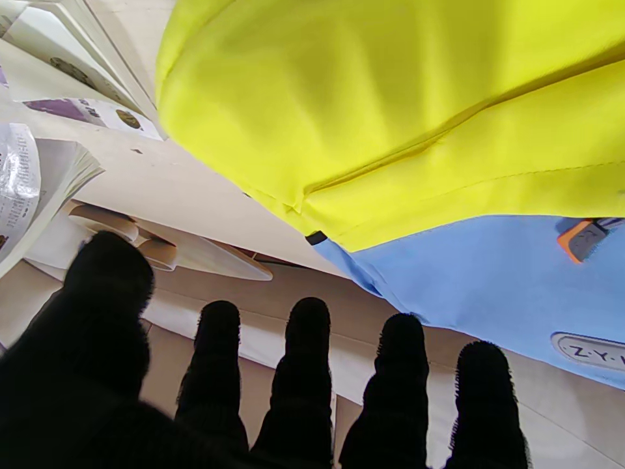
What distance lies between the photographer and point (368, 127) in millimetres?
185

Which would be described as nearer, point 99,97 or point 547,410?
point 99,97

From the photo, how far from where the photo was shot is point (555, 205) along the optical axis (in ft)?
0.513

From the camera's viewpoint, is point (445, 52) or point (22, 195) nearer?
point (445, 52)

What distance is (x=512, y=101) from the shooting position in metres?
0.144

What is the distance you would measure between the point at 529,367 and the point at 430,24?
517mm

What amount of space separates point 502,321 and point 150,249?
797 mm

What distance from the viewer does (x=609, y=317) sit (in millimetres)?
173

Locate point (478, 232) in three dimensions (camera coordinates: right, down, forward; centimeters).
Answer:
(9.3, -0.1, 20.2)

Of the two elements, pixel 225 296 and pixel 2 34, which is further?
pixel 225 296

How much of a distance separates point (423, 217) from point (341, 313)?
392mm

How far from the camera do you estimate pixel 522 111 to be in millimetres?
142

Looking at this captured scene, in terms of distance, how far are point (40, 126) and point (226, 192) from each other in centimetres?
31.7

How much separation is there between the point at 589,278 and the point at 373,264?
0.148 m

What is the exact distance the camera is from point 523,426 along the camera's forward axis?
0.470 metres

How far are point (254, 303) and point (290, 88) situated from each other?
0.525 metres

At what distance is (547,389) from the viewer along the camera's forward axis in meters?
0.482

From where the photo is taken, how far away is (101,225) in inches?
34.99

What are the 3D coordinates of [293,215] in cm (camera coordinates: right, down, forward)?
(-1.6, -1.5, 29.3)

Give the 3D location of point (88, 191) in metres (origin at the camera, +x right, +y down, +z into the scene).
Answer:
(-0.489, -0.094, 0.766)

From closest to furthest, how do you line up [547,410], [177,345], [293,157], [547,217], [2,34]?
1. [547,217]
2. [293,157]
3. [2,34]
4. [547,410]
5. [177,345]

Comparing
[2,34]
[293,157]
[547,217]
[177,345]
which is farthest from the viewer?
[177,345]

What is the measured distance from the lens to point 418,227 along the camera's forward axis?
0.746 feet
